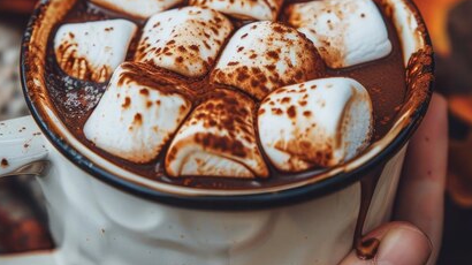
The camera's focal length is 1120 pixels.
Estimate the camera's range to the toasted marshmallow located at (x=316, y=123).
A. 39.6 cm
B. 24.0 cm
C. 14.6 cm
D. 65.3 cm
B
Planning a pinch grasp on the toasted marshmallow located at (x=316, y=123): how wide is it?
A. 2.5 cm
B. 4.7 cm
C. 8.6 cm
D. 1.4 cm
A
